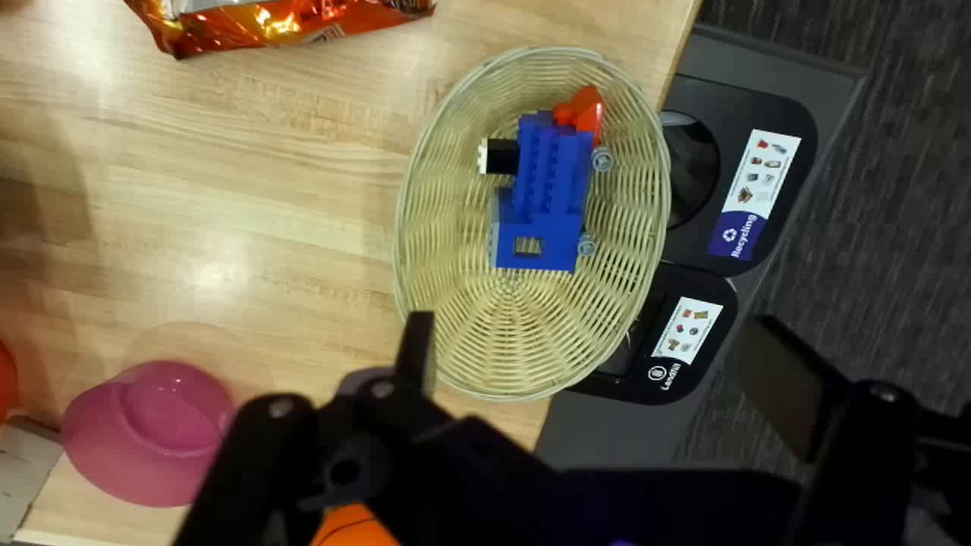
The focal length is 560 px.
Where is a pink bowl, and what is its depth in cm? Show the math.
Location: (152, 447)
Opposite edges: (109, 494), (173, 361)
Size in pixels = sqrt((173 - 109)^2 + (494 - 361)^2) = 148 px
Real size ≈ 11.3 cm
Depth = focal length * real size / size in pixels = 560 * 11.3 / 148 = 42.8 cm
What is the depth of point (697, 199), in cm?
89.4
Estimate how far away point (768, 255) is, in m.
0.937
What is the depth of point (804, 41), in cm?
128.7
